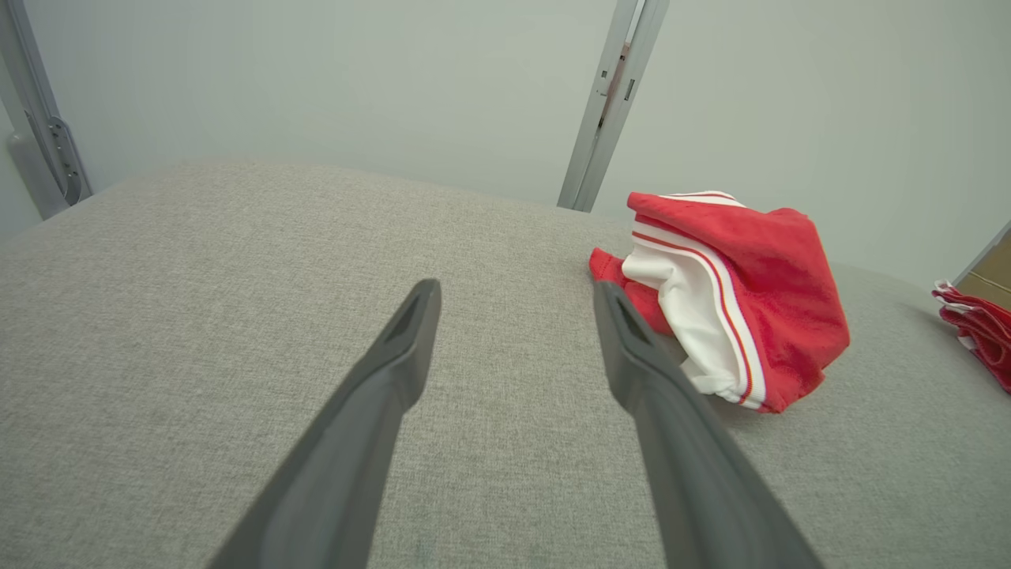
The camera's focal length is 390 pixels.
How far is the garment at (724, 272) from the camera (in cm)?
24.0
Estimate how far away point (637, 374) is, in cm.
7.8
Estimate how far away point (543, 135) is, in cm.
71.0
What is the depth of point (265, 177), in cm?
38.5
